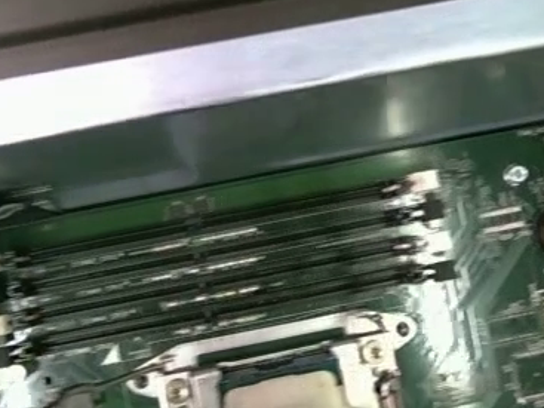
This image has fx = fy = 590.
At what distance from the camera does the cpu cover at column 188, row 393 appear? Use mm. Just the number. 197
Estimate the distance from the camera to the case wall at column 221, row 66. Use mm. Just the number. 62
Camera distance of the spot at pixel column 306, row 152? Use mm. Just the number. 188
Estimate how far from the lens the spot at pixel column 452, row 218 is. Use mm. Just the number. 219
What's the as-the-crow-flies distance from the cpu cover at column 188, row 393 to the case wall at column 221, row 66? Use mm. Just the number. 159
